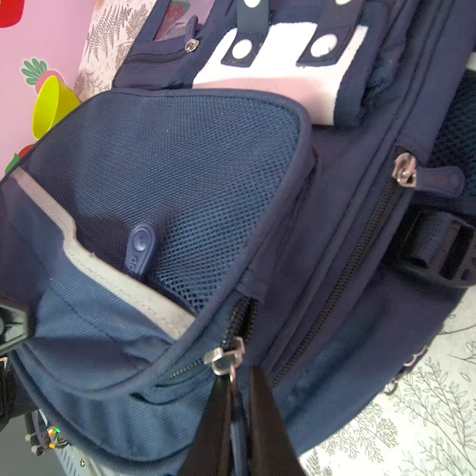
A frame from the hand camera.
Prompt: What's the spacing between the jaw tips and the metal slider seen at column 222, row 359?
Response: 2.1 cm.

